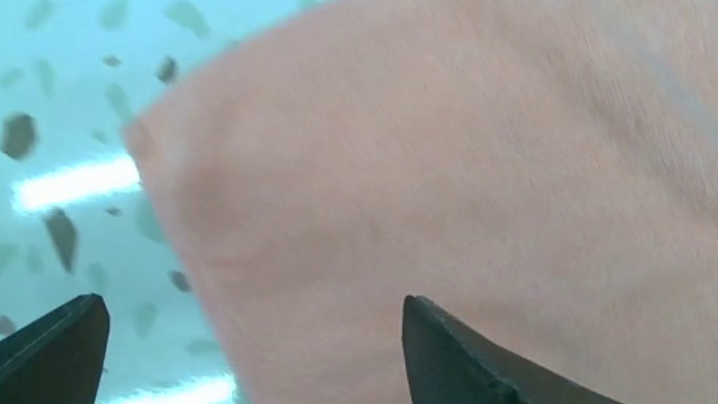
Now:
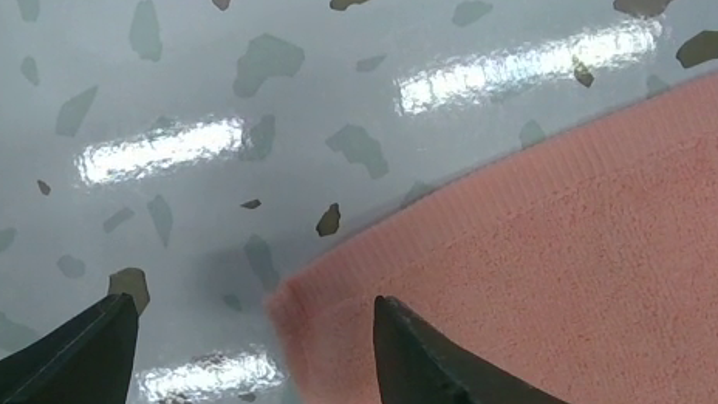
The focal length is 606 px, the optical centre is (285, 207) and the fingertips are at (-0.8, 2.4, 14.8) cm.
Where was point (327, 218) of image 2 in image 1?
[167, 68]
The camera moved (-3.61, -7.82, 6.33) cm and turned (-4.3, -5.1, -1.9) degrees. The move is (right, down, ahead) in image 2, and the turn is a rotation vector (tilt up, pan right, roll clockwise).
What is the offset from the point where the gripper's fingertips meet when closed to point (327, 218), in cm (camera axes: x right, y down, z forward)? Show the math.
Match in image 1: (167, 68)
Lens distortion: small
Corrected for the turn = (167, 68) rotated by (4.3, 5.1, 1.9) degrees = (226, 18)
Parallax in y = 18 − 218 = -200 px
Pixels from centre = 18 − 207 = -189 px
Depth = (focal length × move down − pixels from centre × move ahead) ÷ parallax = (606 × (-7.82) − (-189) × 6.33) ÷ (-200) = (-4738.92 − (-1196.37)) ÷ (-200) = -3542.55 ÷ (-200) = 17.7 cm
Right of the camera = (x − centre x) × depth ÷ focal length = (327 − 285) × 17.7 ÷ 606 = 1.2 cm
Down from the camera = (y − centre y) × depth ÷ focal length = (218 − 207) × 17.7 ÷ 606 = 0.3 cm
From the fingertips = (right, down, depth) − fingertips = (1.2, 0.3, 17.7) − (-0.8, 2.4, 14.8) = (2.0, -2.1, 2.9) cm
Is that point where the fingertips would close? no
